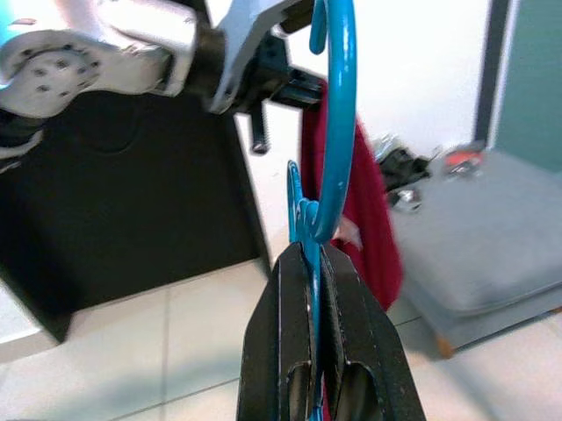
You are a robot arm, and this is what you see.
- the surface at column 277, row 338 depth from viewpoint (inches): 3
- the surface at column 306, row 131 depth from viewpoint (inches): 12
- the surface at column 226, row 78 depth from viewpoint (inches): 10
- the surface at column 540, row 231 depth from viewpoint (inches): 33
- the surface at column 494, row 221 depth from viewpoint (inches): 35
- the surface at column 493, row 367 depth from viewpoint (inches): 37
